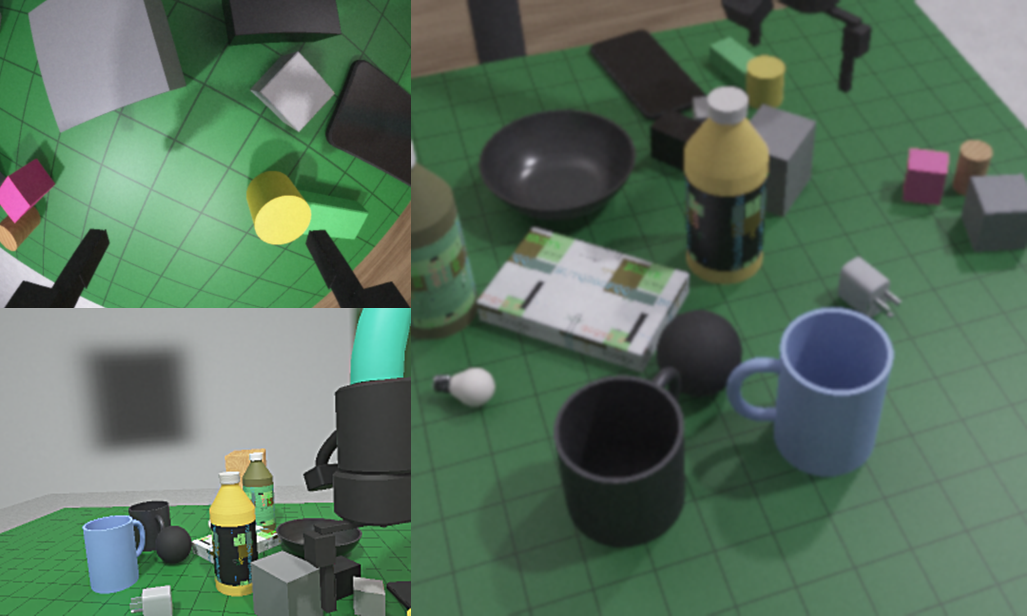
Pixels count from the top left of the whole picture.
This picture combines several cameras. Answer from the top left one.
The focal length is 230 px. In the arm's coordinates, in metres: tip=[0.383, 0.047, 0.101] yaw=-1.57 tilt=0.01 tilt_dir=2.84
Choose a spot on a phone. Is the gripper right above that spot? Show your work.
Phone: at (385, 127)
Going straight down, the gripper lands at: (208, 181)
Error right in the picture ≈ 0.139 m
Error up in the picture ≈ 0.051 m
Picture right, in the arm's axes = (cos(yaw), sin(yaw)) = (cos(-1.57), sin(-1.57)) = (0.001, -1.000)
Picture up, in the arm's axes = (-sin(yaw), cos(yaw)) = (1.000, 0.001)
Move = error right · picture right + error up · picture up = 0.139 · (0.001, -1.000) + 0.051 · (1.000, 0.001) = (0.051, -0.139) m
Goal = tip + move = (0.383, 0.047) + (0.051, -0.139) = (0.434, -0.092) m
Distance to move = √(0.051² + (-0.139)²) = 0.148 m
Lined up (within 0.02 m)? 0.148 ≥ 0.02, so no
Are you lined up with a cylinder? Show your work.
Cylinder: at (277, 208)
Going straight down, the gripper lands at: (208, 181)
Error right in the picture ≈ 0.042 m
Error up in the picture ≈ 0.000 m
Picture right, in the arm's axes = (cos(yaw), sin(yaw)) = (cos(-1.57), sin(-1.57)) = (0.001, -1.000)
Picture up, in the arm's axes = (-sin(yaw), cos(yaw)) = (1.000, 0.001)
Move = error right · picture right + error up · picture up = 0.042 · (0.001, -1.000) + 0.000 · (1.000, 0.001) = (0.000, -0.042) m
Goal = tip + move = (0.383, 0.047) + (0.000, -0.042) = (0.383, 0.005) m
Distance to move = √(0.000² + (-0.042)²) = 0.042 m
Lined up (within 0.02 m)? 0.042 ≥ 0.02, so no
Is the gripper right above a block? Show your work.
Block: at (293, 90)
Going straight down, the gripper lands at: (208, 181)
Error right in the picture ≈ 0.045 m
Error up in the picture ≈ 0.069 m
Picture right, in the arm's axes = (cos(yaw), sin(yaw)) = (cos(-1.57), sin(-1.57)) = (0.001, -1.000)
Picture up, in the arm's axes = (-sin(yaw), cos(yaw)) = (1.000, 0.001)
Move = error right · picture right + error up · picture up = 0.045 · (0.001, -1.000) + 0.069 · (1.000, 0.001) = (0.069, -0.045) m
Goal = tip + move = (0.383, 0.047) + (0.069, -0.045) = (0.452, 0.002) m
Distance to move = √(0.069² + (-0.045)²) = 0.082 m
Lined up (within 0.02 m)? 0.082 ≥ 0.02, so no
